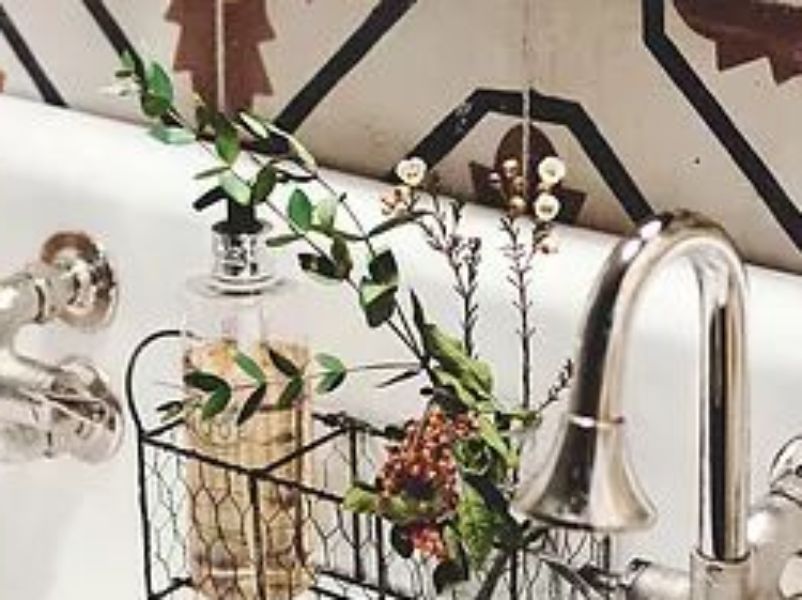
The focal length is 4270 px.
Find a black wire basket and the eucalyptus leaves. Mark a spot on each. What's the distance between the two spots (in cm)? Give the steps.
Black wire basket: pixel (357, 575), depth ≈ 216.3 cm
Eucalyptus leaves: pixel (357, 255), depth ≈ 225.2 cm
Gap in the image plane ≈ 15.8 cm
Depth gap = 225.2 − 216.3 = 8.9 cm
Total distance = √(gap in the image plane² + depth gap²) = √(15.8² + 8.9²) = 18.1 cm
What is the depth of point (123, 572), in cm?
234.5
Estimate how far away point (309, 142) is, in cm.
234.9
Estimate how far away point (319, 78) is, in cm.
233.7
